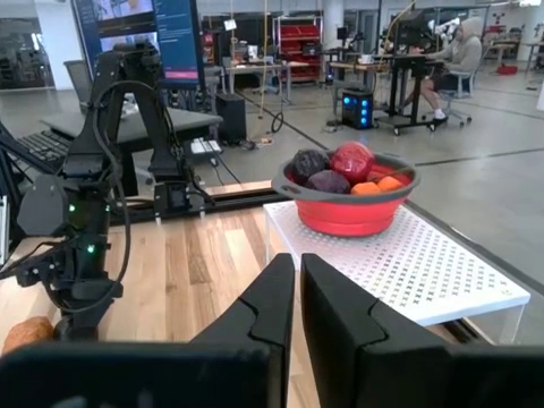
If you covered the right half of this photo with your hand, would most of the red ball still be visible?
no

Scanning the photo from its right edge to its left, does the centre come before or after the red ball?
after

